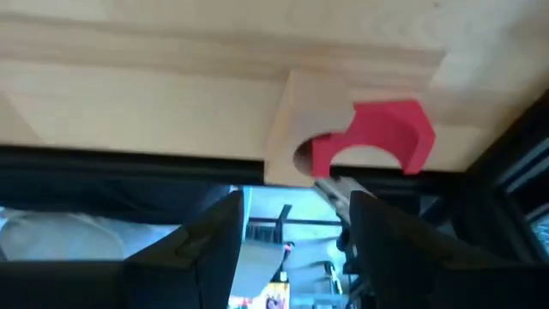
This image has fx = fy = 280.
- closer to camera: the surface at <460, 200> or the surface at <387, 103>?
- The surface at <387, 103>.
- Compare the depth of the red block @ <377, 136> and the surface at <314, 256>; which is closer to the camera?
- The red block @ <377, 136>.
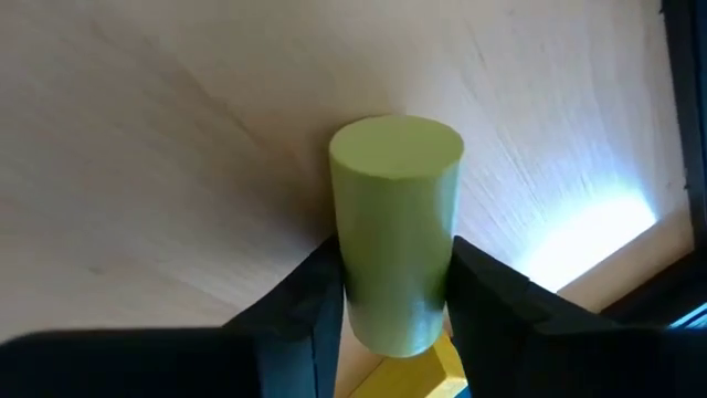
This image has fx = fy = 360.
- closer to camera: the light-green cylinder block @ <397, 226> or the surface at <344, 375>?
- The light-green cylinder block @ <397, 226>.
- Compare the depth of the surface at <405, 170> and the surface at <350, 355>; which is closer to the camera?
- The surface at <405, 170>.
